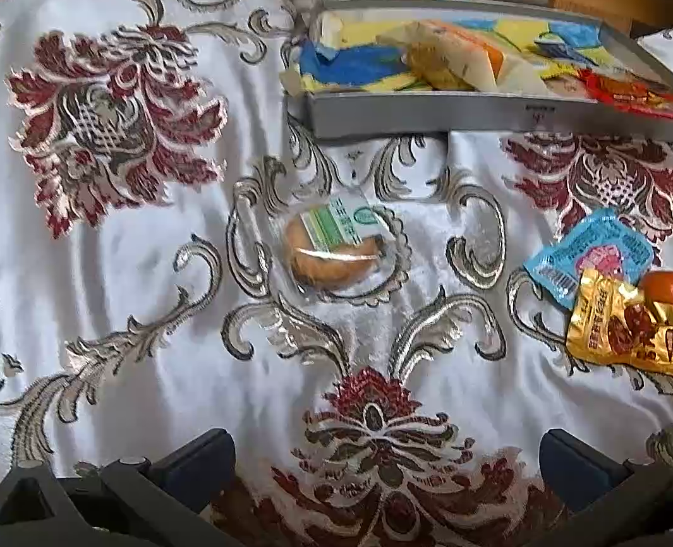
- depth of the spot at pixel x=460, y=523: 6.2 inches
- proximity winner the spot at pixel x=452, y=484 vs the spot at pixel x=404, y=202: The spot at pixel x=452, y=484
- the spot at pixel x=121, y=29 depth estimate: 11.5 inches
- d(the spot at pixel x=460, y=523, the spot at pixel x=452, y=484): 0.7 inches
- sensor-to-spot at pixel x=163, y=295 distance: 9.0 inches
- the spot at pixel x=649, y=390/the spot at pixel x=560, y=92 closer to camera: The spot at pixel x=649, y=390
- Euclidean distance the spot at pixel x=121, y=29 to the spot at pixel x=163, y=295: 8.5 inches
